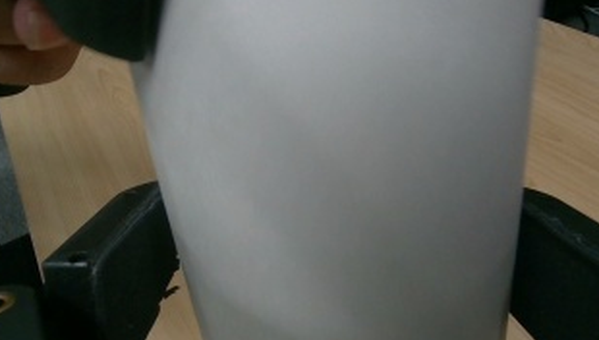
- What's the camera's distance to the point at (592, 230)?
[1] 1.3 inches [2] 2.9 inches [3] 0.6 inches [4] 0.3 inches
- 2
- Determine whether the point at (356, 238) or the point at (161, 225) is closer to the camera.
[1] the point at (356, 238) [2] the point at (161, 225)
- 1
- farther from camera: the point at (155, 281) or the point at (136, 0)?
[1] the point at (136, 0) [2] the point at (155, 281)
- 2
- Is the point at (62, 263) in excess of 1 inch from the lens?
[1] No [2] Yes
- 2
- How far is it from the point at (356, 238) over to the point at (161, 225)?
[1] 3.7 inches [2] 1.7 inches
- 2
